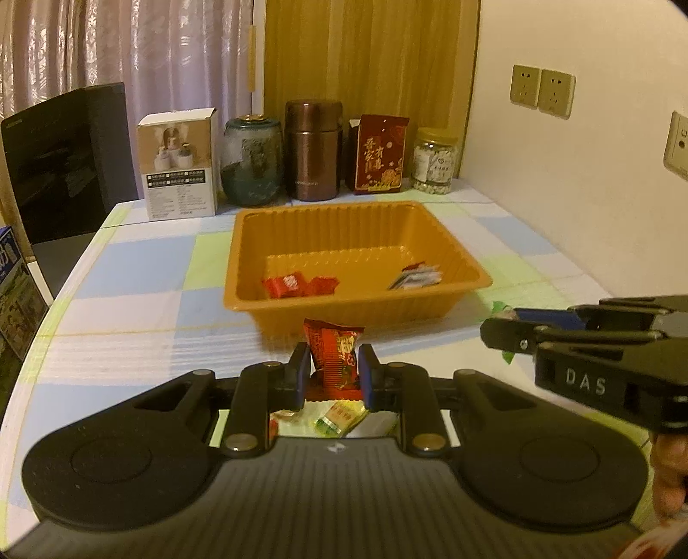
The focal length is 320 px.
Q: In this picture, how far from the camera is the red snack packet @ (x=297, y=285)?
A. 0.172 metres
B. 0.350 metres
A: B.
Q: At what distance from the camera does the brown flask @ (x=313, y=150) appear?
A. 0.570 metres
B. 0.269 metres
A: A.
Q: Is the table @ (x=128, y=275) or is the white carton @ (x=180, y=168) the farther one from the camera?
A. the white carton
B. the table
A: A.
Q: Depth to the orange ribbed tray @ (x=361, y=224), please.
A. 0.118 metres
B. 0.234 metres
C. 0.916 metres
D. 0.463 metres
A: D.
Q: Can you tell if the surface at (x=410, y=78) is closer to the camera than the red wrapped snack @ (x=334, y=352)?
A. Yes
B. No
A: B.
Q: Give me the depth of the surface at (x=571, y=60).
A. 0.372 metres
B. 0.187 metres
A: A.
